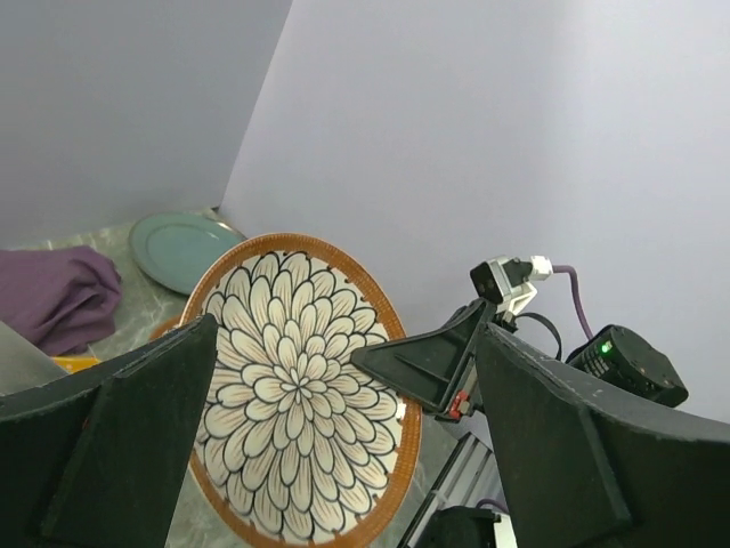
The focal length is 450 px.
Determine the additional camera distance of pixel 176,143 over pixel 600,285.
1) 141mm
2) 282mm
3) 565mm
4) 71mm
=> 1
Determine the additional camera distance of pixel 375,174 over pixel 322,327.
1) 702mm
2) 268mm
3) 166mm
4) 434mm
=> 4
Determine the additional camera distance of pixel 203,29 over pixel 313,500.
1) 392mm
2) 645mm
=> 1
I want to know how far pixel 334,37 is from the camera.
1) 356mm
2) 83mm
3) 172mm
4) 739mm
=> 4
Report the point-to-point distance between pixel 203,29 and pixel 600,285.
1) 702mm
2) 1455mm
=> 1
